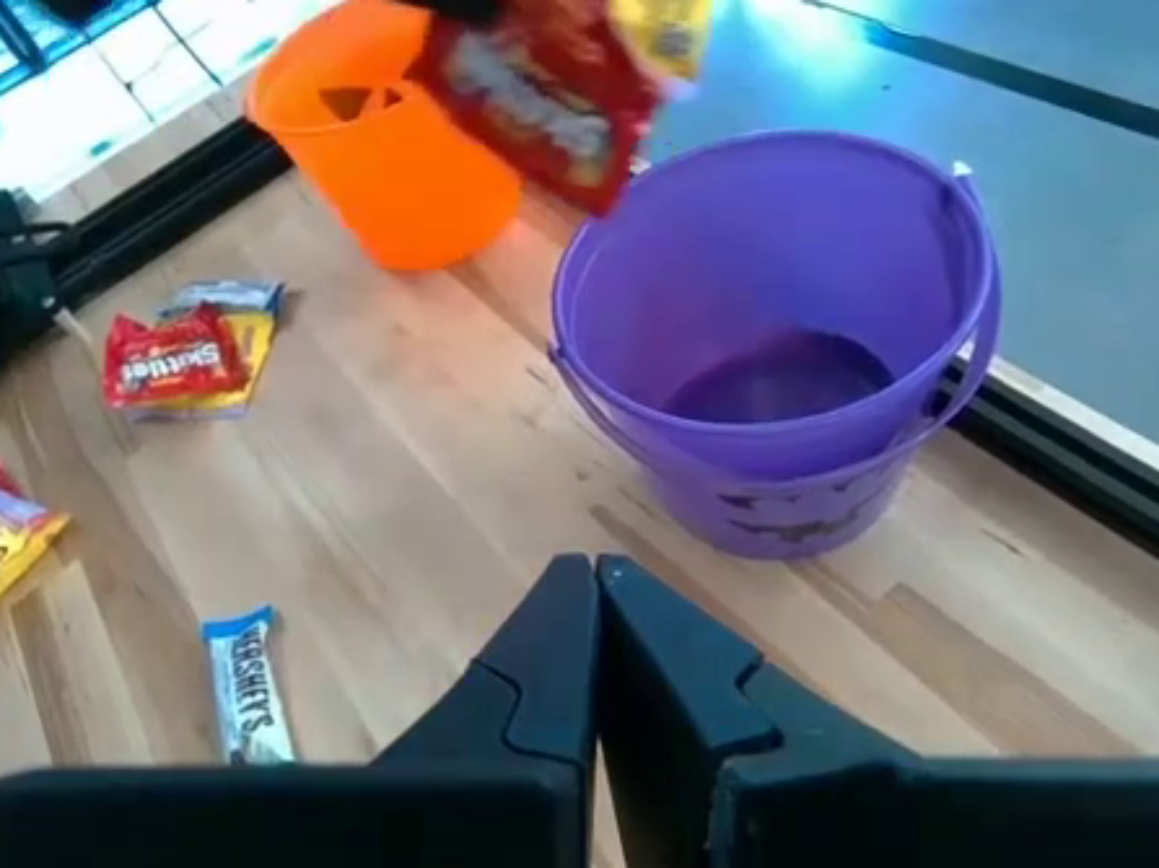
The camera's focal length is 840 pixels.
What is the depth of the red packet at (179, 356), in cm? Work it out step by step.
True size: about 7.9 cm
Edge pixels: (104, 364), (236, 351)
Apparent size = sqrt((236 - 104)^2 + (364 - 351)^2) = 133 px
Depth = focal length * true size / apparent size = 840 * 7.9 / 133 = 49.9 cm
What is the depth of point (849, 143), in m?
0.309
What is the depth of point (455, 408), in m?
0.449
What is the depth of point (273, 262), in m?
0.573
